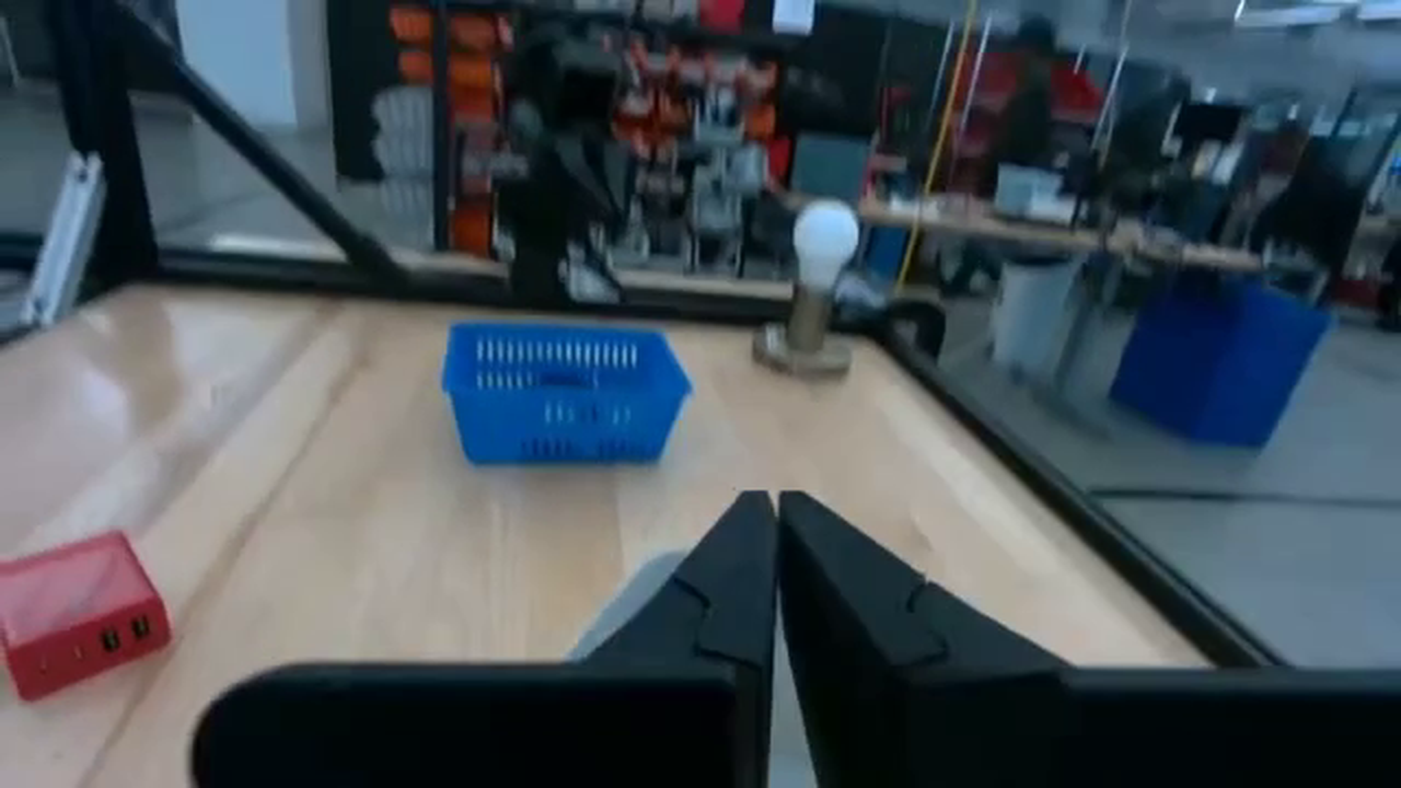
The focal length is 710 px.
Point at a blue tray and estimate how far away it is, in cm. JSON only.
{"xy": [565, 395], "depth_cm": 42.9}
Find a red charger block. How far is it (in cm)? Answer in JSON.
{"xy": [84, 622], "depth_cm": 26.3}
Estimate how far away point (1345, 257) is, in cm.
384.6
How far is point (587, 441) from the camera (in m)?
0.45
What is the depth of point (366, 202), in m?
3.35
